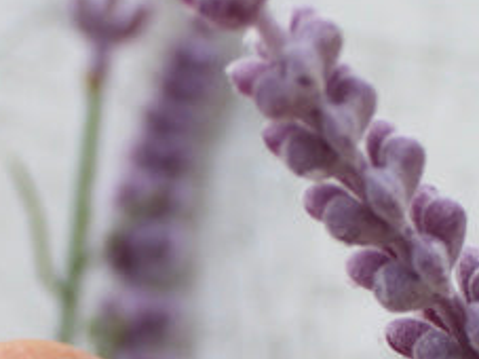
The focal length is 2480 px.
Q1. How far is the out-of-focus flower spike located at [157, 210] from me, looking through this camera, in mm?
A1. 341 mm

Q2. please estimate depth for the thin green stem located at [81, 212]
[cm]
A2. 31.7 cm

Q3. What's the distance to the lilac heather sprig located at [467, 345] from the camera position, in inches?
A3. 8.0 in

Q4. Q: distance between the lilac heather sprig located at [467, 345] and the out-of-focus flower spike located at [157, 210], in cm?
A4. 14.7 cm

